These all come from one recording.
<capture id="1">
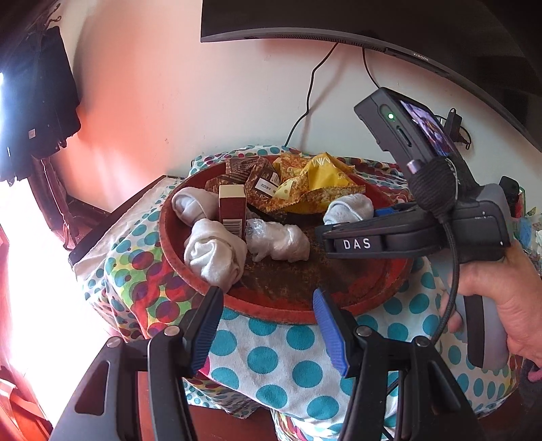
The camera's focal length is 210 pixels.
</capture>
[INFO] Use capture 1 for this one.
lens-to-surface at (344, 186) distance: 21.5 centimeters
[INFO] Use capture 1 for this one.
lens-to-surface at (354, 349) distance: 6.4 centimeters
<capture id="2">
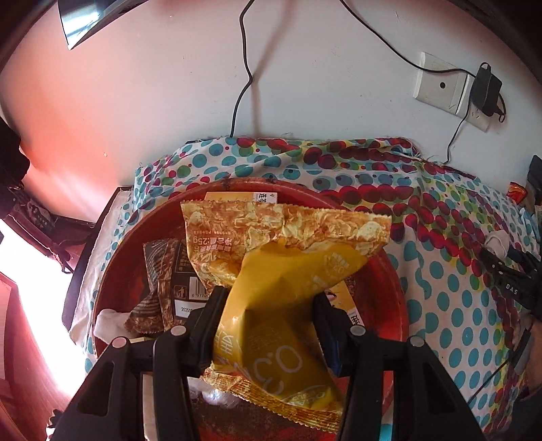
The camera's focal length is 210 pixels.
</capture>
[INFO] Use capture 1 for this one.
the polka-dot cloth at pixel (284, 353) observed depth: 15.0 centimeters
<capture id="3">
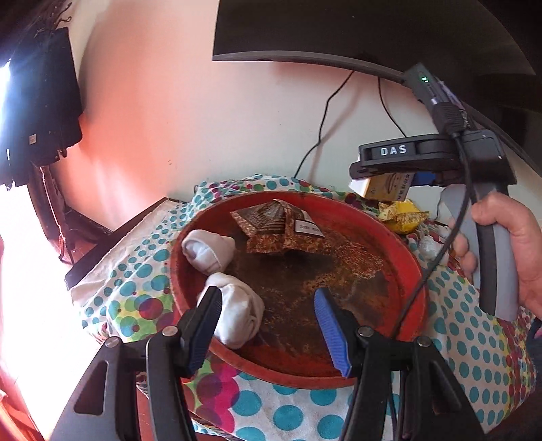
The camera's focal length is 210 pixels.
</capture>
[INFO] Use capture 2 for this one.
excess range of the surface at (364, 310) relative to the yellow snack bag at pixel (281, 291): 10.4 centimeters
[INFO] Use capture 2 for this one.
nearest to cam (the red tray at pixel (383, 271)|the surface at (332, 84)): the red tray at pixel (383, 271)
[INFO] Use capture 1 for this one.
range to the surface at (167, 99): 52.6 centimeters
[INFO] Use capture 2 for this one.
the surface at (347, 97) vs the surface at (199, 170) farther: the surface at (199, 170)
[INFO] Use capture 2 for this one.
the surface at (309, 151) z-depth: 27.6 centimeters
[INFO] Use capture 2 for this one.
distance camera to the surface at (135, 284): 21.9 centimeters
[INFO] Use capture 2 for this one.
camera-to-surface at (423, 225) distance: 22.5 centimeters
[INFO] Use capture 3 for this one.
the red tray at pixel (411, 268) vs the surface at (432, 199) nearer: the red tray at pixel (411, 268)
